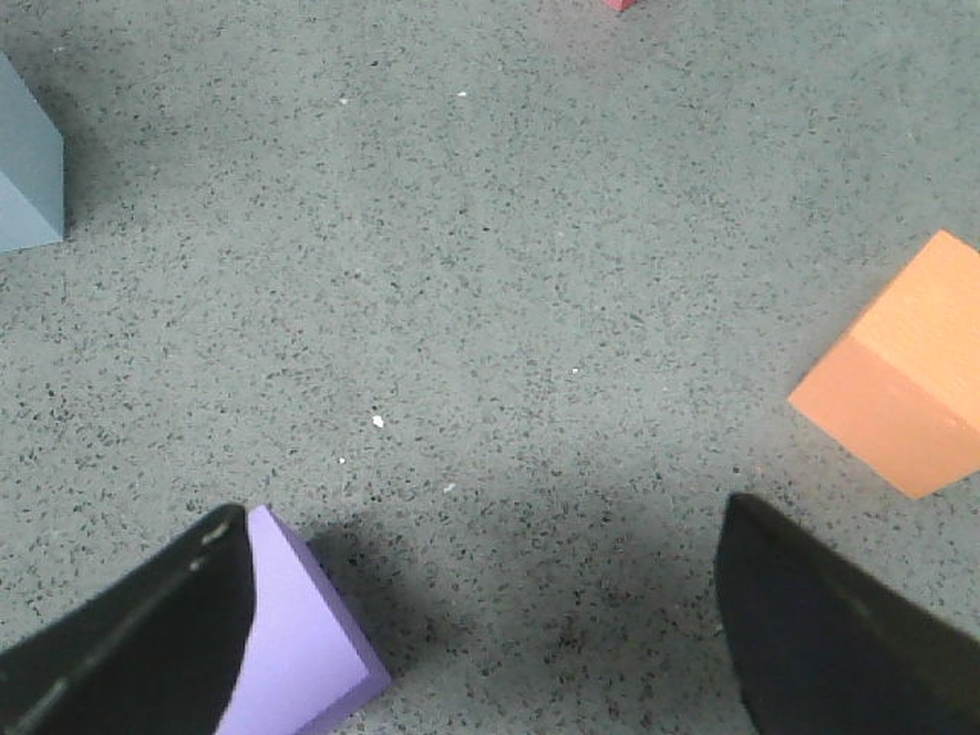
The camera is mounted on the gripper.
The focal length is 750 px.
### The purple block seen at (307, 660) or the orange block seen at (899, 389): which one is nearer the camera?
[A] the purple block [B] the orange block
A

